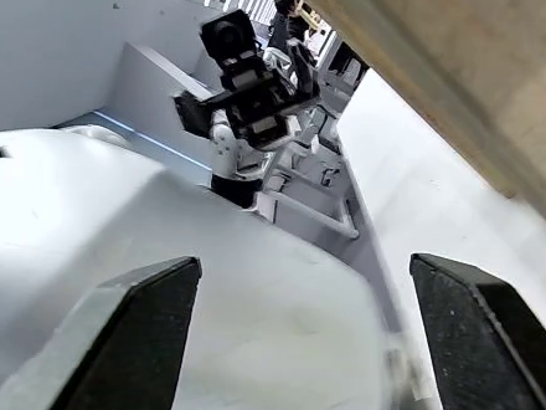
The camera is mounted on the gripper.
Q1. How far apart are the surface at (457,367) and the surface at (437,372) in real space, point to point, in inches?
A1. 0.5 in

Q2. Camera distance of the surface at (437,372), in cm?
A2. 8.2 cm

